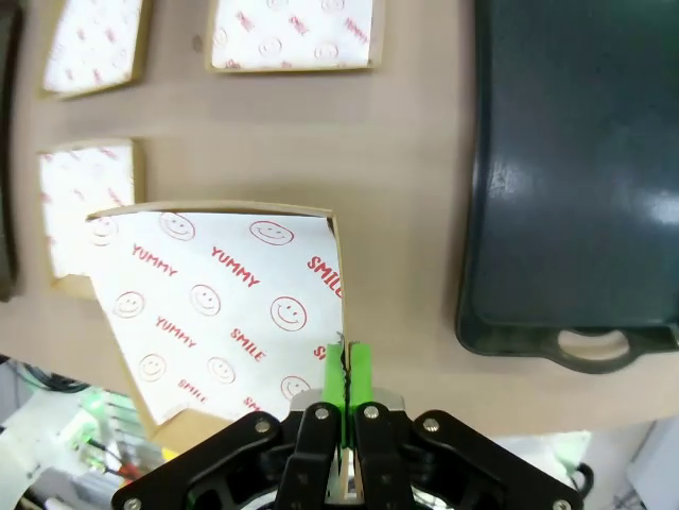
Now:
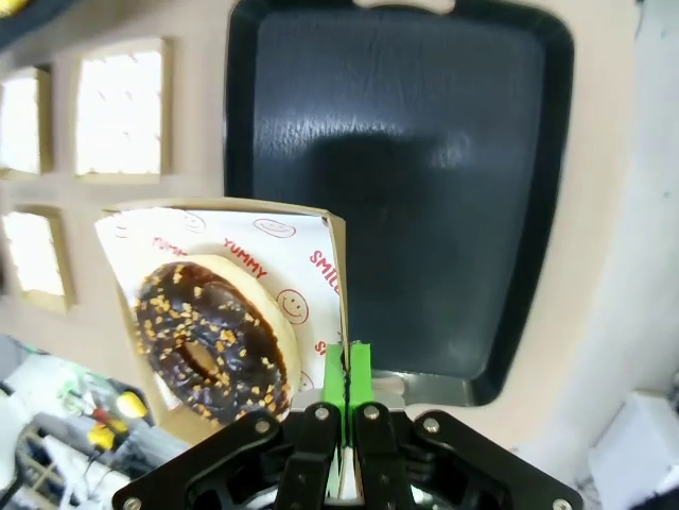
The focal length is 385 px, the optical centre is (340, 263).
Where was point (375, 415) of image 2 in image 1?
on the gripper
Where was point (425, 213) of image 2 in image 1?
[648, 140]
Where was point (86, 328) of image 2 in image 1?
hidden
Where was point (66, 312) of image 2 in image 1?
hidden
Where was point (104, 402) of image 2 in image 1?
[134, 454]
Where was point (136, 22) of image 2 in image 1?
out of view
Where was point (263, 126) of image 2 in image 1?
[503, 33]
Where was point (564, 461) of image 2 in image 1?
[605, 481]
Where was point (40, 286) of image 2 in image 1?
[82, 271]
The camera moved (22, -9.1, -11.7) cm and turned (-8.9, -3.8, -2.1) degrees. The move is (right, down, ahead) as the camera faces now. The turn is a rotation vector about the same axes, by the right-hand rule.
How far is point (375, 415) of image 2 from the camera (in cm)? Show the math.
Same point in image 1: it moves with the camera, so can't triangulate
Depth: about 10.3 cm
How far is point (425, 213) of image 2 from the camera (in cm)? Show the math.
Same point in image 1: (648, 140)
Lens distortion: too large to triangulate
Depth: about 33.1 cm
